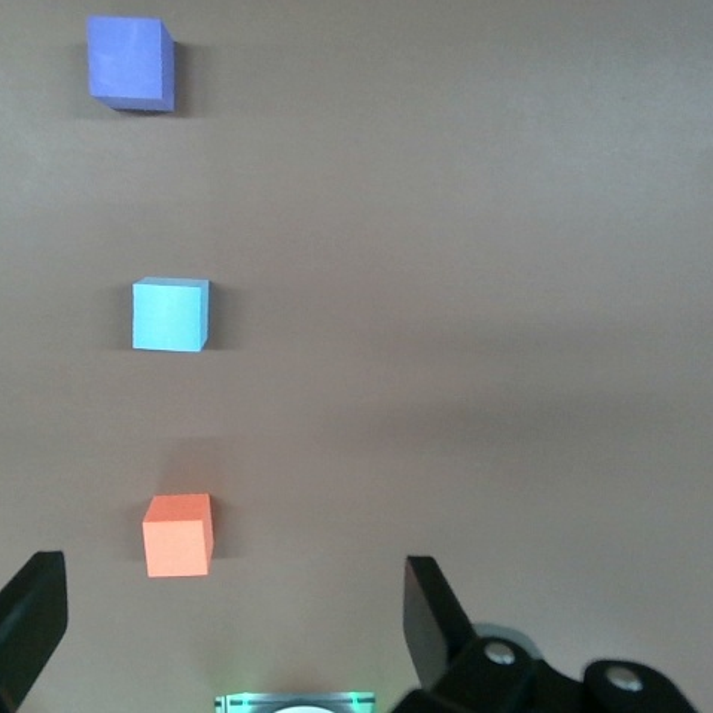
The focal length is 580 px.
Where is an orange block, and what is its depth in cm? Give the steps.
Pixel: (177, 535)
Edge pixels: (177, 494), (177, 576)
Size in the image = 576 - 494 = 82 px
Actual size: about 8.3 cm
Depth = focal length * actual size / size in the image = 580 * 8.3 / 82 = 58.7 cm
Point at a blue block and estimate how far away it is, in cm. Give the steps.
Pixel: (171, 316)
Edge pixels: (171, 279), (171, 352)
Size in the image = 352 - 279 = 73 px
Actual size: about 6.6 cm
Depth = focal length * actual size / size in the image = 580 * 6.6 / 73 = 52.4 cm
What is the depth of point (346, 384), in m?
0.602
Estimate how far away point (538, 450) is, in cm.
62.4
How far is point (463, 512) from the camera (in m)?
0.641
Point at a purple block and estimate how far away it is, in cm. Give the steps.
Pixel: (128, 63)
Edge pixels: (88, 64), (174, 64)
Size in the image = 174 - 88 = 86 px
Actual size: about 7.3 cm
Depth = focal length * actual size / size in the image = 580 * 7.3 / 86 = 49.2 cm
